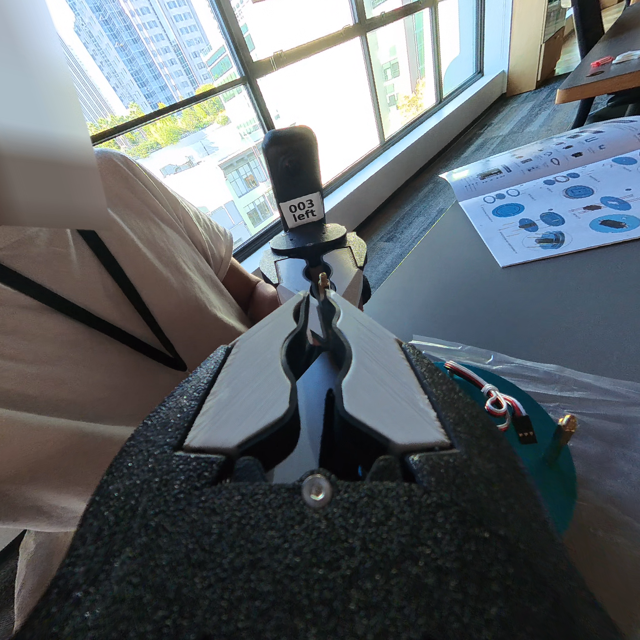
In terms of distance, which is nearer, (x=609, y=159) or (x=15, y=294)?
(x=15, y=294)

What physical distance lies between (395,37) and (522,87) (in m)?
2.23

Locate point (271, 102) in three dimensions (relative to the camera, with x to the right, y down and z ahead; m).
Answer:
(-0.327, -1.465, 1.808)

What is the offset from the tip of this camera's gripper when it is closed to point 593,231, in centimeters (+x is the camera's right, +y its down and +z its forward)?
(31.6, -8.7, 15.7)

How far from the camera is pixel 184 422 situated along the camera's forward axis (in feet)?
0.23

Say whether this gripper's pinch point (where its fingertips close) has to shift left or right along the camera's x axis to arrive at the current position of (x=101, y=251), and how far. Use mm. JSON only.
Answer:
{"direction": "left", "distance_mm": 231}

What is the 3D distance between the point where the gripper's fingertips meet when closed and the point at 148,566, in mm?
125

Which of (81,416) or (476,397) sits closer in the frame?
(476,397)

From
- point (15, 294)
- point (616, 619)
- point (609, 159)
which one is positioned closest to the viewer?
point (616, 619)

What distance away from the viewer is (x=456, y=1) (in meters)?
2.91

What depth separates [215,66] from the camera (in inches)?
60.30

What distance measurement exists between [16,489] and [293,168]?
0.36 metres

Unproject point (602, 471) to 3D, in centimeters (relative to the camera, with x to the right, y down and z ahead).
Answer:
(17.4, 9.4, 16.6)

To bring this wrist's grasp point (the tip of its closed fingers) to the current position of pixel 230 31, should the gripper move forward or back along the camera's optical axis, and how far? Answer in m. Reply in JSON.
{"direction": "forward", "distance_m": 1.331}

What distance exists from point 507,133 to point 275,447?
371.7 centimetres

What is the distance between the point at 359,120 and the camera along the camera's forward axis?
94.07 inches

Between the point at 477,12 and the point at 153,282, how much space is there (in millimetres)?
5094

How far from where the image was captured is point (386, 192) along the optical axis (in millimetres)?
2435

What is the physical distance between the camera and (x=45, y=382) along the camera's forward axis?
246 mm

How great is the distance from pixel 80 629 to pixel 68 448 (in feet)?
0.99

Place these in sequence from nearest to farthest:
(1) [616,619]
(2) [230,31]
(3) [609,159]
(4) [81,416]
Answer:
(1) [616,619] < (4) [81,416] < (3) [609,159] < (2) [230,31]

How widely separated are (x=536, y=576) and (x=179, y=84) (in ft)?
6.81

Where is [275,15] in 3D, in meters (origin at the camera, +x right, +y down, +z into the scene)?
(-0.275, -1.881, 1.657)

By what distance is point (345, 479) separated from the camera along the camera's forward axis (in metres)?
0.20

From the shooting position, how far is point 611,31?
38.19 inches

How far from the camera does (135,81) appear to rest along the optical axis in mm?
1328

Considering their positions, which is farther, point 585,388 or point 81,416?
point 81,416
